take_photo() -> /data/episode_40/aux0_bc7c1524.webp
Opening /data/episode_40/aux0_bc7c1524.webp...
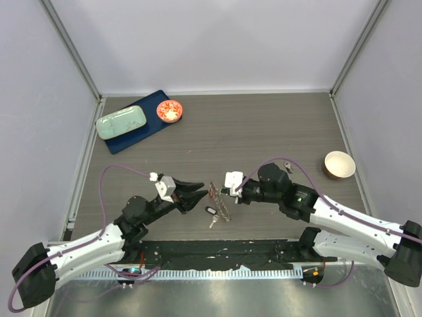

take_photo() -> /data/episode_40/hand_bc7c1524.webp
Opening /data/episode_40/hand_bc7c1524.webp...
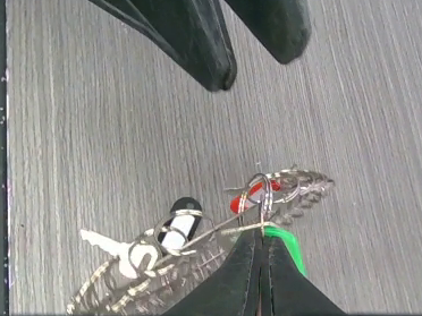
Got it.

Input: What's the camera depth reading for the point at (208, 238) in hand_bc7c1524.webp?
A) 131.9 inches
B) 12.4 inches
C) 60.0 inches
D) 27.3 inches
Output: B
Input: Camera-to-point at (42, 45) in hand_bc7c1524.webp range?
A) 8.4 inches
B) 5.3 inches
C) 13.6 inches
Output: C
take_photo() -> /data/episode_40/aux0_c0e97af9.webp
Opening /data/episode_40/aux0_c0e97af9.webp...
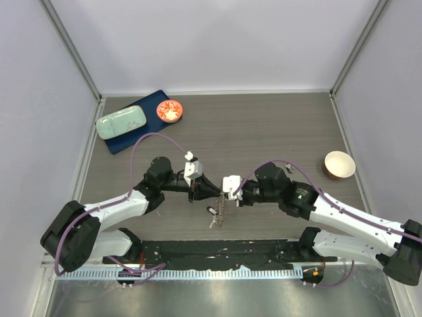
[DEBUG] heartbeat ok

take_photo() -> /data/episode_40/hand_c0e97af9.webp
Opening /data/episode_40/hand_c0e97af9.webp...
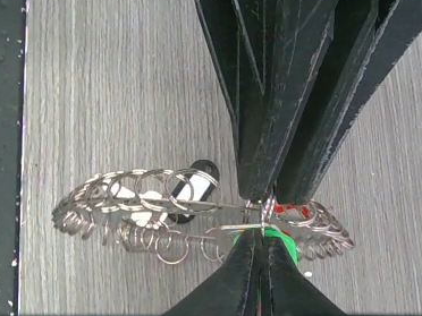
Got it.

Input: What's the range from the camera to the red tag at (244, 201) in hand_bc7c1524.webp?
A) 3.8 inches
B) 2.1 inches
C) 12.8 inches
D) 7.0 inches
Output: C
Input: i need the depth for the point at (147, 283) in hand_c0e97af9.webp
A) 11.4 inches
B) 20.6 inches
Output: A
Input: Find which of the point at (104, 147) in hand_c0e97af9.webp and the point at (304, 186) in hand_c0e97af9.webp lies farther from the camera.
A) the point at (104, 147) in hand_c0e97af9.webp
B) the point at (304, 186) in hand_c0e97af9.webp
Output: A
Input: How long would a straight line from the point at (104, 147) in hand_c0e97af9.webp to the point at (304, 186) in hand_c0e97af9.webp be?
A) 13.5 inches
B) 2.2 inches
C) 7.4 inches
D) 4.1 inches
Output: C
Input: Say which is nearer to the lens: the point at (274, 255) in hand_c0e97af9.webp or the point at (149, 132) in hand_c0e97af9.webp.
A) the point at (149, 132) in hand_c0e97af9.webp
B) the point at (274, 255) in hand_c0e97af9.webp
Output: B
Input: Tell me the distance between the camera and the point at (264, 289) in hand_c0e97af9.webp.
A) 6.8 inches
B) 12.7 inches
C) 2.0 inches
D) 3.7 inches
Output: D
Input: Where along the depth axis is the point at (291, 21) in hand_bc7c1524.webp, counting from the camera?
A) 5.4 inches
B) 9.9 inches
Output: A
